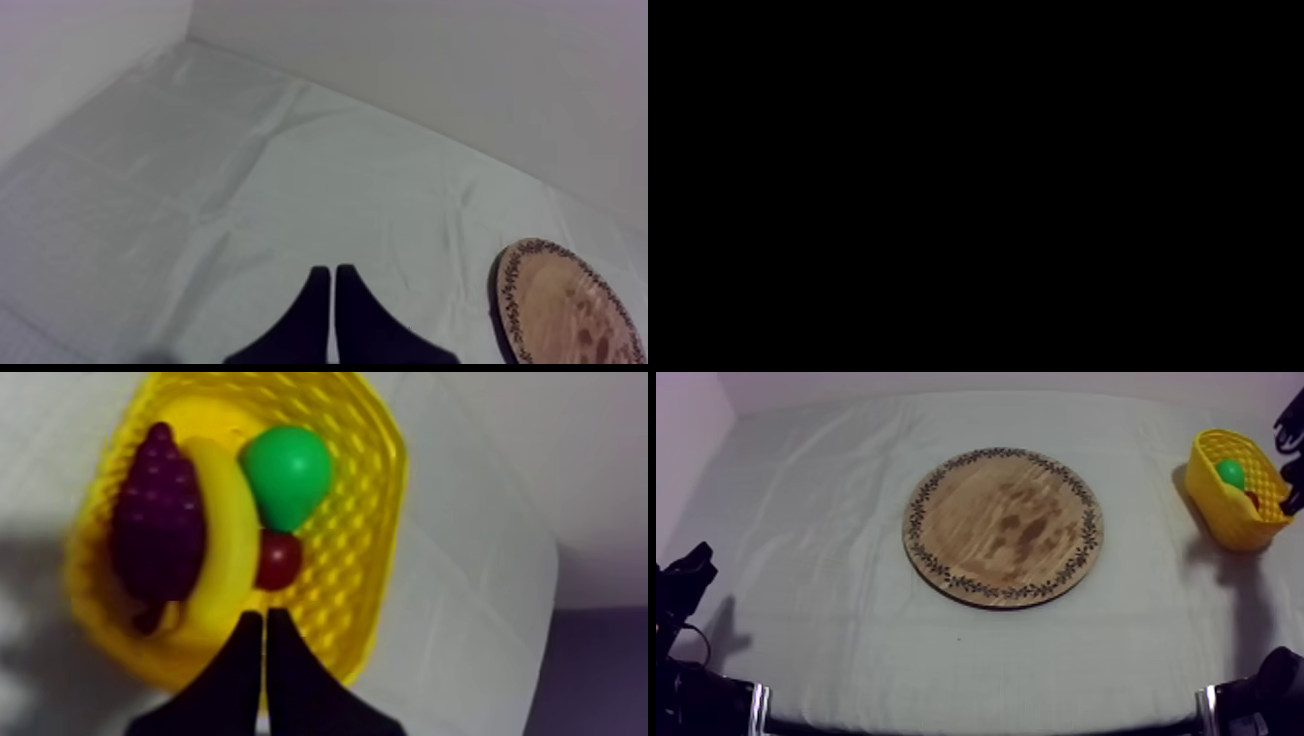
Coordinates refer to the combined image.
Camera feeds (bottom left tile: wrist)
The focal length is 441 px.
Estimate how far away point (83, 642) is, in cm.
25.4
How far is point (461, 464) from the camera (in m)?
0.486
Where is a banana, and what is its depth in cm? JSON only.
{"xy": [224, 548], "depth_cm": 26.6}
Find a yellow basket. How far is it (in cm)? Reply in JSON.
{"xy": [368, 459], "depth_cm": 30.4}
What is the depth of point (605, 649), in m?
0.691
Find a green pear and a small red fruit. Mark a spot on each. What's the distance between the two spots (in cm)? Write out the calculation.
Green pear: pixel (284, 470), depth ≈ 29.0 cm
Small red fruit: pixel (277, 560), depth ≈ 29.5 cm
Gap across the image ≈ 6.0 cm
Depth gap = 29.5 − 29.0 = 0.5 cm
Straight-line distance = √(gap across the image² + depth gap²) = √(6.0² + 0.5²) = 6.0 cm
